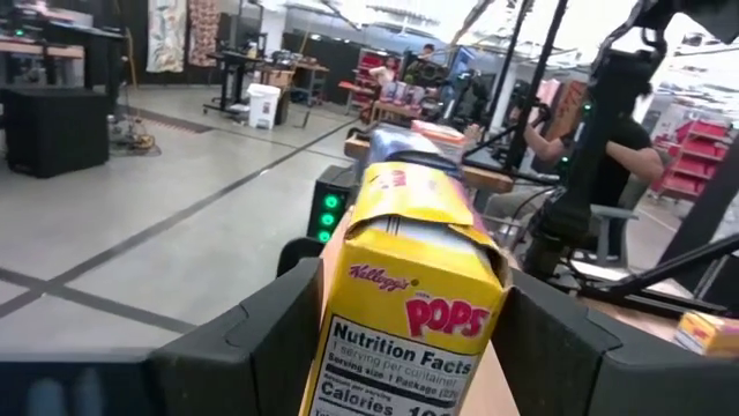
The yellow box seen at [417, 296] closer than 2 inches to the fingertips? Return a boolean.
True
